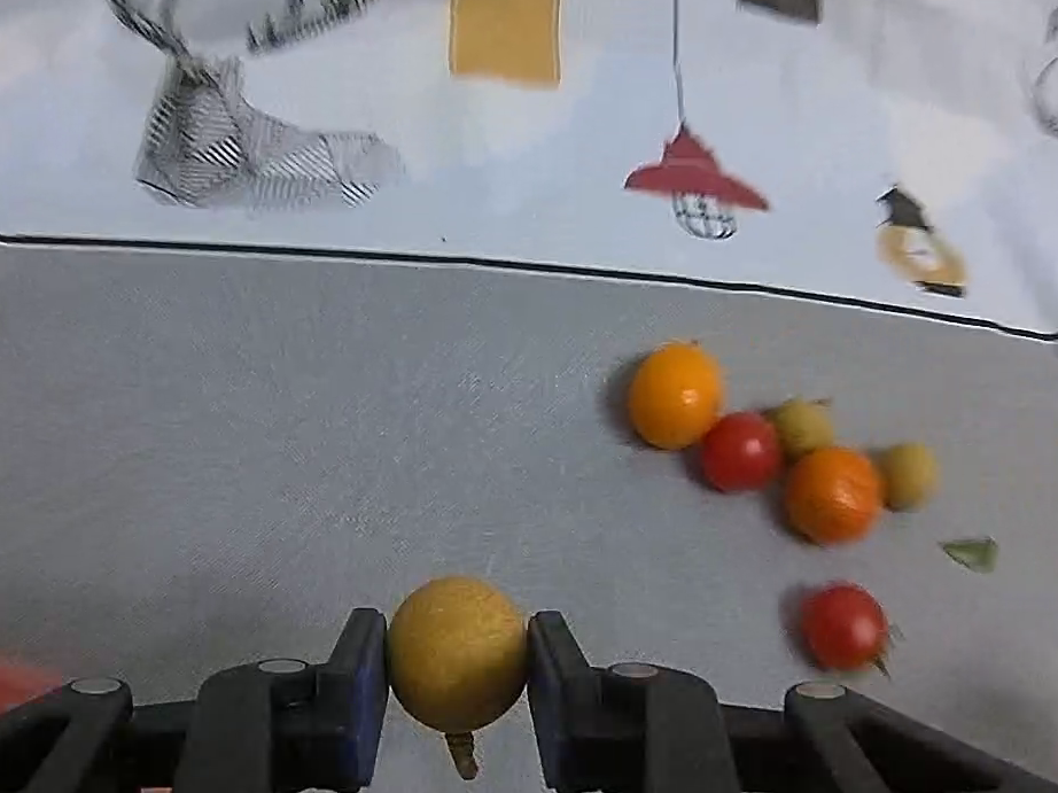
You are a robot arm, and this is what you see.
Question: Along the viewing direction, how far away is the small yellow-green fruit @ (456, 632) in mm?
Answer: 130

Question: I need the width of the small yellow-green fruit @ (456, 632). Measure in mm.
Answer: 23

